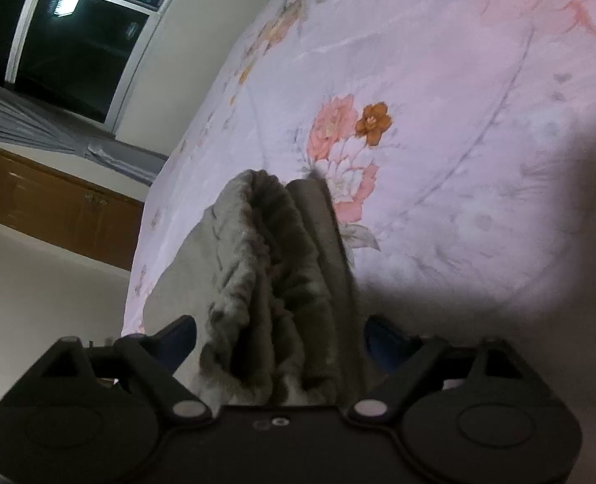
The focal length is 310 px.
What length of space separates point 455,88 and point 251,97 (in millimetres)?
379

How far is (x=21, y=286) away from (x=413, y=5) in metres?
2.786

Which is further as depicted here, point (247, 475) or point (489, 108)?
point (489, 108)

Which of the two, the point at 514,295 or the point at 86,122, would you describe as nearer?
the point at 514,295

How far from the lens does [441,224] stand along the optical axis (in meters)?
0.122

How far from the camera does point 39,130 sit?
1237 mm

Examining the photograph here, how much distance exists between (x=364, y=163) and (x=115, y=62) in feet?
6.001

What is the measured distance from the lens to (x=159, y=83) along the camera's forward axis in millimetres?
1412

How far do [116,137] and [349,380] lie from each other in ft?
6.514

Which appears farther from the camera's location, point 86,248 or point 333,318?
point 86,248

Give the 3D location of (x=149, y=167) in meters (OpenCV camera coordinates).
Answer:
(-0.873, -0.448, 1.639)

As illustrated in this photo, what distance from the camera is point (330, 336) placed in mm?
127

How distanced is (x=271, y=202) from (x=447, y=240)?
96mm

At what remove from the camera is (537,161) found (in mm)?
89

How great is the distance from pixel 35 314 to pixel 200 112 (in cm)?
207.6

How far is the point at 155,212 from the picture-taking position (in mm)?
1078

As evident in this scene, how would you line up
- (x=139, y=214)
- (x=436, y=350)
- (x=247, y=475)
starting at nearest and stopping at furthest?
(x=247, y=475) < (x=436, y=350) < (x=139, y=214)

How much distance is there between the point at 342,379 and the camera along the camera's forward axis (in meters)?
0.118

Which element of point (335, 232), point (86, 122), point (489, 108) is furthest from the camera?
point (86, 122)

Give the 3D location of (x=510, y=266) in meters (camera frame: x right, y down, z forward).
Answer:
(0.076, 0.008, 0.091)

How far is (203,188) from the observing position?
1.634 ft

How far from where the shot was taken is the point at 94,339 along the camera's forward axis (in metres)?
1.926

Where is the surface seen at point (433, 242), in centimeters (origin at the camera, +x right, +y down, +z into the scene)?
(5.8, 0.0, 12.3)
